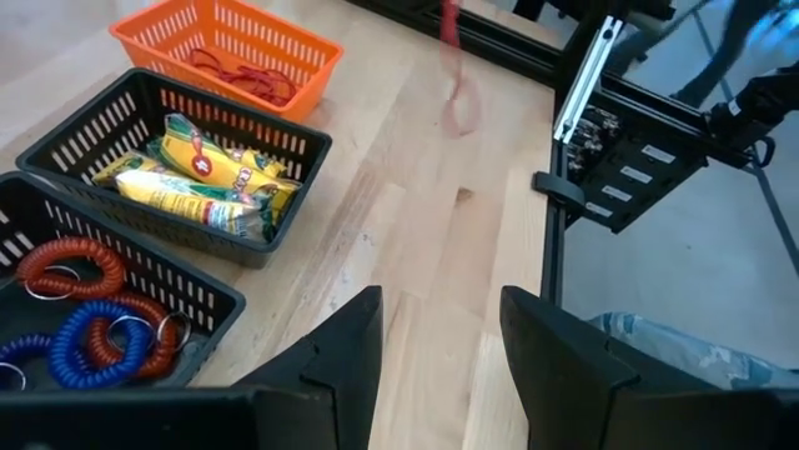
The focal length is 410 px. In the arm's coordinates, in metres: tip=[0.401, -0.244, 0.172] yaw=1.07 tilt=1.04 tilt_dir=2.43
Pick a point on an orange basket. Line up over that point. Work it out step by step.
Orange basket: pixel (222, 26)
Spot straight below the gripper: (326, 428)
Offset right in the image ≈ -0.146 m
Offset up in the image ≈ 0.341 m
Image right, in the arm's axes = (cos(yaw), sin(yaw)) = (cos(1.07), sin(1.07)) = (0.480, 0.877)
Image up, in the arm's axes = (-sin(yaw), cos(yaw)) = (-0.877, 0.480)
Move = offset right * image right + offset up * image up = -0.146 * (0.480, 0.877) + 0.341 * (-0.877, 0.480) = (-0.369, 0.036) m
New position = tip + move = (0.401, -0.244) + (-0.369, 0.036) = (0.032, -0.208) m
Length of the move = sqrt((-0.369)^2 + 0.036^2) = 0.371 m
Lined up before the move (within 0.02 m)? 0.371 >= 0.02, so no
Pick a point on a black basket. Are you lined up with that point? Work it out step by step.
Black basket: pixel (112, 126)
Spot straight below the gripper: (326, 428)
Offset right in the image ≈ -0.177 m
Offset up in the image ≈ 0.178 m
Image right, in the arm's axes = (cos(yaw), sin(yaw)) = (cos(1.07), sin(1.07)) = (0.480, 0.877)
Image up, in the arm's axes = (-sin(yaw), cos(yaw)) = (-0.877, 0.480)
Move = offset right * image right + offset up * image up = -0.177 * (0.480, 0.877) + 0.178 * (-0.877, 0.480) = (-0.241, -0.070) m
New position = tip + move = (0.401, -0.244) + (-0.241, -0.070) = (0.160, -0.314) m
Length of the move = sqrt((-0.241)^2 + (-0.070)^2) = 0.251 m
Lined up (within 0.02 m)? 0.251 >= 0.02, so no
